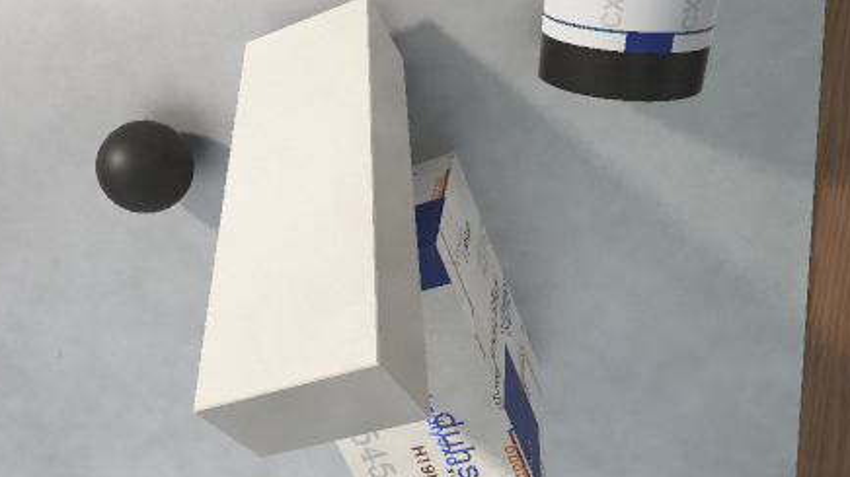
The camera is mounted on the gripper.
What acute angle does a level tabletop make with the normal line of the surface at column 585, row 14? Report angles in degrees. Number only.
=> 54
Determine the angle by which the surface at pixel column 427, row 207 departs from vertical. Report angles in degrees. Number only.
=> 0
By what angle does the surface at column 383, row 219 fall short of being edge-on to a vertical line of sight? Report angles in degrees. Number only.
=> 1
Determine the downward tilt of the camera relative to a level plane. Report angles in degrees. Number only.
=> 63
